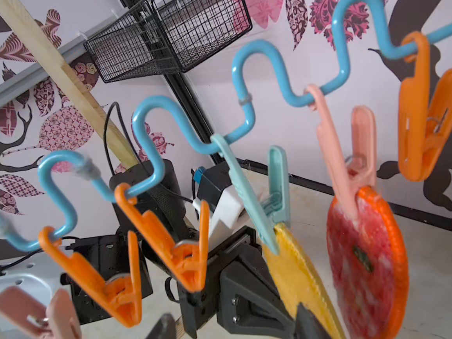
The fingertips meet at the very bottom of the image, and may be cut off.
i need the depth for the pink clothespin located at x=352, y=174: 14.5 centimeters
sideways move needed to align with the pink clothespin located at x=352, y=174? right 6.4 centimeters
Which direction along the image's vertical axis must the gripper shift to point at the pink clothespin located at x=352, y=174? up
